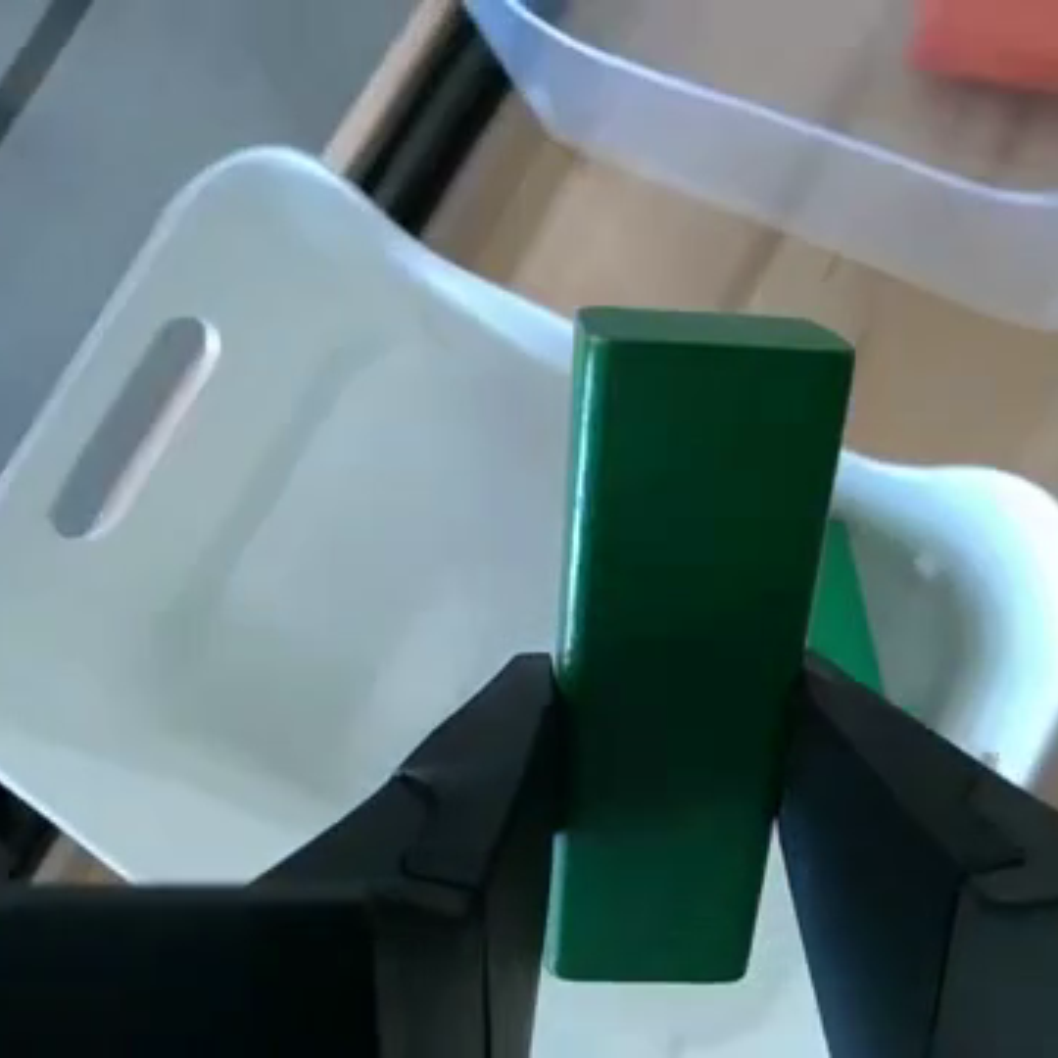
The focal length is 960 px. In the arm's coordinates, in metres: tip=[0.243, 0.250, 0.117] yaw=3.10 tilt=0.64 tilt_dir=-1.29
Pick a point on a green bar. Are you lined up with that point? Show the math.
Green bar: pixel (697, 636)
Spot straight below the gripper: (667, 704)
Offset right in the image ≈ 0.006 m
Offset up in the image ≈ 0.005 m
Image right, in the arm's axes = (cos(yaw), sin(yaw)) = (cos(3.10), sin(3.10)) = (-0.999, 0.042)
Image up, in the arm's axes = (-sin(yaw), cos(yaw)) = (-0.042, -0.999)
Move = offset right · image right + offset up · image up = 0.006 · (-0.999, 0.042) + 0.005 · (-0.042, -0.999) = (-0.006, -0.005) m
Target = tip + move = (0.243, 0.250) + (-0.006, -0.005) = (0.237, 0.245) m
Distance to move = √((-0.006)² + (-0.005)²) = 0.008 m
Lined up (within 0.02 m)? 0.008 < 0.02, so yes
